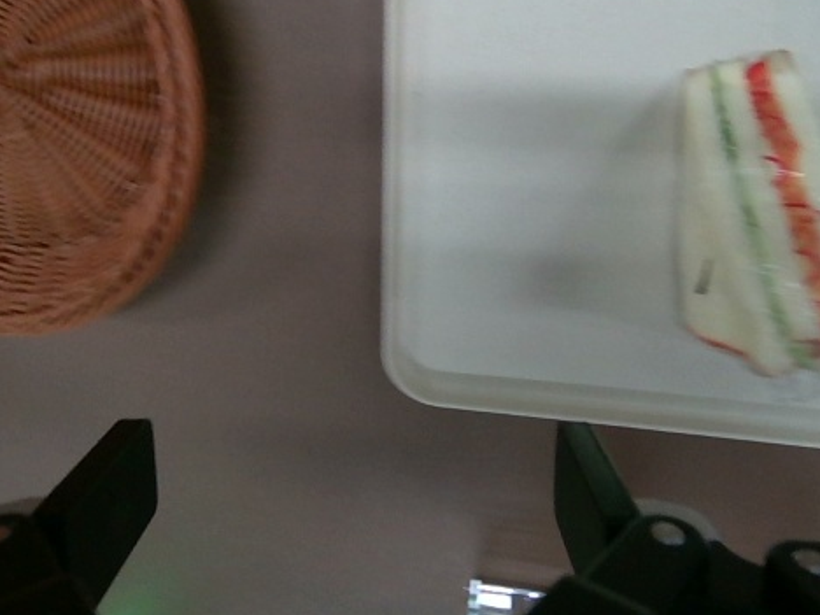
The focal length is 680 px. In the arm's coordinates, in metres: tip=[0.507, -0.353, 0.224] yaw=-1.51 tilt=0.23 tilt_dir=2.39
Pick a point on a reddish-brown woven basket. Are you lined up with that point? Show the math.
Reddish-brown woven basket: pixel (27, 106)
Where the gripper would land: (453, 179)
Error right in the image ≈ -0.240 m
Error up in the image ≈ 0.039 m
Image right, in the arm's axes = (cos(yaw), sin(yaw)) = (cos(-1.51), sin(-1.51)) = (0.061, -0.998)
Image up, in the arm's axes = (-sin(yaw), cos(yaw)) = (0.998, 0.061)
Move = error right × image right + error up × image up = -0.240 × (0.061, -0.998) + 0.039 × (0.998, 0.061) = (0.024, 0.242) m
New position = tip + move = (0.507, -0.353) + (0.024, 0.242) = (0.531, -0.111) m
Length of the move = √(0.024² + 0.242²) = 0.243 m
Lined up (within 0.02 m)? 0.243 ≥ 0.02, so no
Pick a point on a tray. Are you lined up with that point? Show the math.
Tray: pixel (540, 48)
Where the gripper would land: (453, 179)
Error right in the image ≈ 0.042 m
Error up in the image ≈ 0.071 m
Image right, in the arm's axes = (cos(yaw), sin(yaw)) = (cos(-1.51), sin(-1.51)) = (0.061, -0.998)
Image up, in the arm's axes = (-sin(yaw), cos(yaw)) = (0.998, 0.061)
Move = error right × image right + error up × image up = 0.042 × (0.061, -0.998) + 0.071 × (0.998, 0.061) = (0.073, -0.038) m
New position = tip + move = (0.507, -0.353) + (0.073, -0.038) = (0.580, -0.391) m
Length of the move = √(0.073² + (-0.038)²) = 0.082 m
Lined up (within 0.02 m)? 0.082 ≥ 0.02, so no
